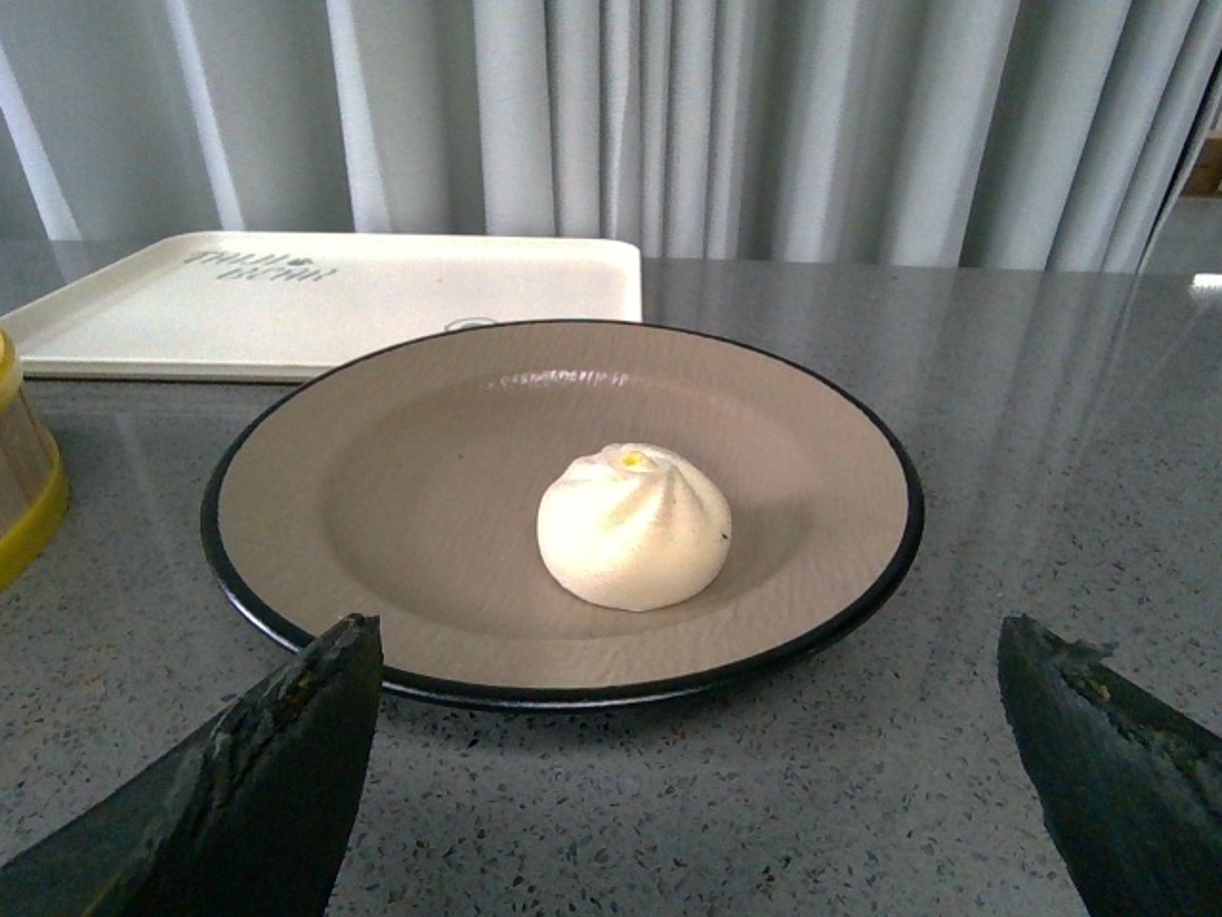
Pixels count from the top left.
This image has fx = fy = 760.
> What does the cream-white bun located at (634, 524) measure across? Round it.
6 cm
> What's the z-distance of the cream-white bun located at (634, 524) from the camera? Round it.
21 cm
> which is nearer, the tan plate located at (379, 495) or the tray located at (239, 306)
The tan plate
